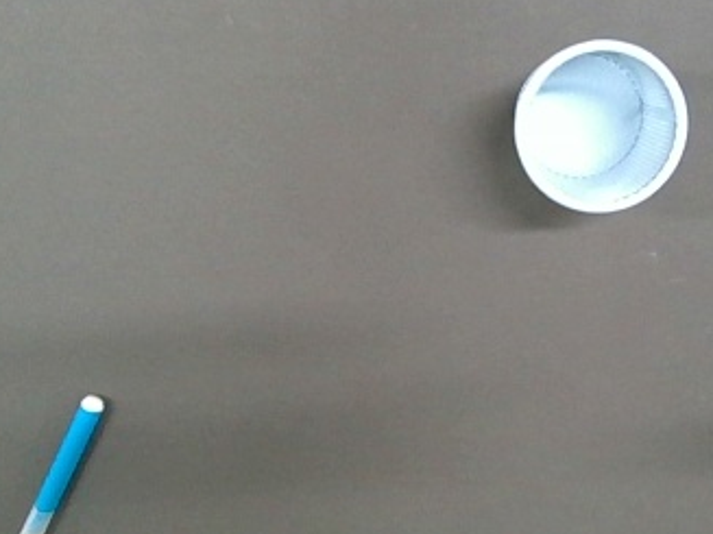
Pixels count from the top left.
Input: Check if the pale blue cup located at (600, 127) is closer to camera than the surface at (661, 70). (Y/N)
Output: N.
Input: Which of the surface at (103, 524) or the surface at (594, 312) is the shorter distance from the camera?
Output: The surface at (594, 312).
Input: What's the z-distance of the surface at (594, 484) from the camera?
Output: Approximately 57.8 cm.
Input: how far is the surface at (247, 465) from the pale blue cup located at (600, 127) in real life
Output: Approximately 33.6 cm.
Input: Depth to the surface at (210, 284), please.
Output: Approximately 58.0 cm.
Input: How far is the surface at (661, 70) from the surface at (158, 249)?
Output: Approximately 34.0 cm.
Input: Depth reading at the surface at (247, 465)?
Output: Approximately 60.8 cm.
